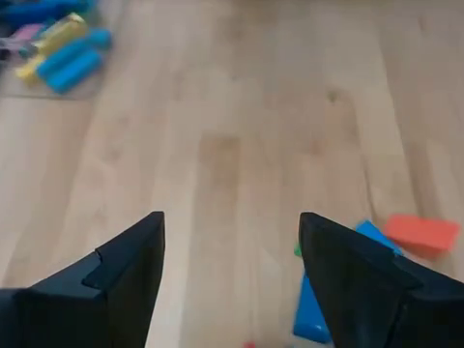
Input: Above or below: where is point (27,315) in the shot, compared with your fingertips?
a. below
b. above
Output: a
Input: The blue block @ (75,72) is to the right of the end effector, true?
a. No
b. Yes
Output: a
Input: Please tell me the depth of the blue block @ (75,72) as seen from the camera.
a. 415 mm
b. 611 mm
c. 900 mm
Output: a
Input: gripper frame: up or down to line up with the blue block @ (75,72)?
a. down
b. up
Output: b
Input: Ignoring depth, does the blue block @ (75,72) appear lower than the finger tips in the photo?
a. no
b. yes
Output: a
